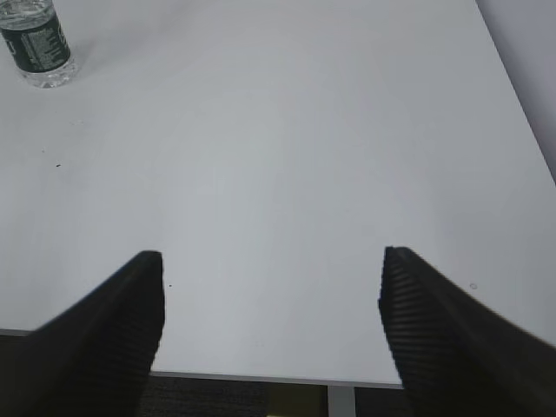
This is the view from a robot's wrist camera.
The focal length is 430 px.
### how far do the fingers have to go forward to get to the bottle
I need it in cm.
about 36.5 cm

### Please give the horizontal and the vertical move that line up the jaws with the bottle. I need it in cm.
left: 23.8 cm, up: 4.8 cm

